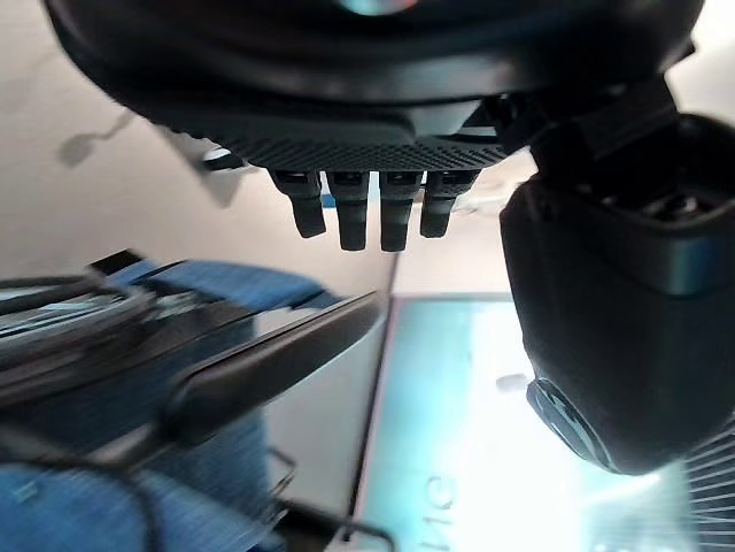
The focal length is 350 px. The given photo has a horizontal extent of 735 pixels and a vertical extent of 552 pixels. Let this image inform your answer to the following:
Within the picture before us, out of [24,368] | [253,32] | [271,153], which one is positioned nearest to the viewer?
[253,32]

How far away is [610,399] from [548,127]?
48 mm

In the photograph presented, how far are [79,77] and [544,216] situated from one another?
1014 millimetres

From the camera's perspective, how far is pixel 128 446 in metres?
0.195

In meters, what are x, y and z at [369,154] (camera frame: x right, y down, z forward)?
(-0.003, -0.029, 0.075)

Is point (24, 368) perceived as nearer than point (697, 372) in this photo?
No

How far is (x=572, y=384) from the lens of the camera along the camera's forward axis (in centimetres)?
6.8

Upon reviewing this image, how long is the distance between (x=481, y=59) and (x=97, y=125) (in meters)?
0.987

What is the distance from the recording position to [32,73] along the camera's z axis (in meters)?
0.632

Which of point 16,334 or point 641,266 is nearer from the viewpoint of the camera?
point 641,266

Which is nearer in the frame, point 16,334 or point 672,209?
point 672,209

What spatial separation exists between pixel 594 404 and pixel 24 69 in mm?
989

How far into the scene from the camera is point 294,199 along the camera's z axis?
14.4 centimetres

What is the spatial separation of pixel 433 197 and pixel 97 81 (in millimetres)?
112

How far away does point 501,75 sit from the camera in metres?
0.048

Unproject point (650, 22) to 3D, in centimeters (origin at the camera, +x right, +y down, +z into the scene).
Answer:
(3.2, -3.1, 4.1)

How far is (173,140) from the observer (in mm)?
910

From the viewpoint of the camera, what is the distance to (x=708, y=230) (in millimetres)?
43

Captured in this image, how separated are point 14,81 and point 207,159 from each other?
43.9 centimetres

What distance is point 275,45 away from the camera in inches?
1.72

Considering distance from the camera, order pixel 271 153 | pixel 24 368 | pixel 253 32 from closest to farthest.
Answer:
pixel 253 32
pixel 271 153
pixel 24 368

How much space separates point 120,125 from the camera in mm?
783

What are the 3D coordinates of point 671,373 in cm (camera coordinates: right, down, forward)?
(4.3, 1.3, 5.3)
